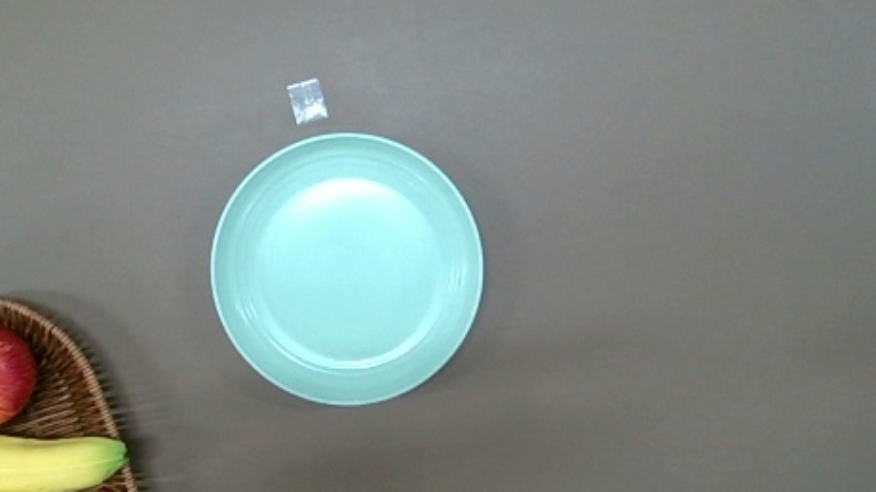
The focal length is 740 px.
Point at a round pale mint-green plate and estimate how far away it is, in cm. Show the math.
Pixel: (346, 263)
Opposite edges: (211, 268), (481, 268)
Size in the image = 481 − 211 = 270 px
Actual size ≈ 19.6 cm
Distance = focal length × actual size ÷ size in the image = 740 × 19.6 ÷ 270 = 53.7 cm
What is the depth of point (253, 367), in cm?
56.6
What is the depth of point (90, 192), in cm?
55.8
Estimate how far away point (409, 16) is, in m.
0.535
